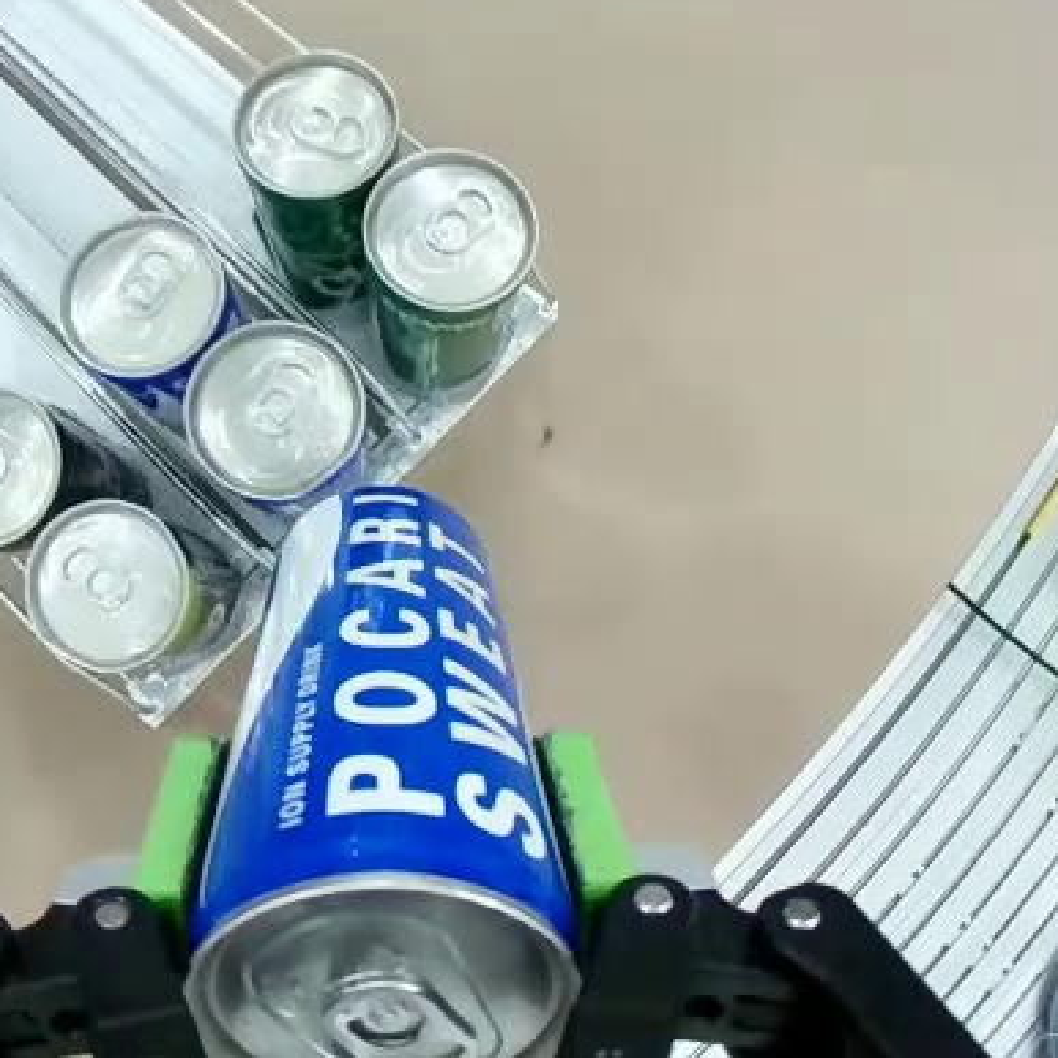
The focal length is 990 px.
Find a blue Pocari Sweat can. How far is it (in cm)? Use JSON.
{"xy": [386, 909], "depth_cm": 9.9}
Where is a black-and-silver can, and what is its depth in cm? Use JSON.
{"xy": [4, 463], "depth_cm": 29.3}
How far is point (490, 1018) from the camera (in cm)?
10.4
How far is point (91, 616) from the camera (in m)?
0.288
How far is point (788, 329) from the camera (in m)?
0.428
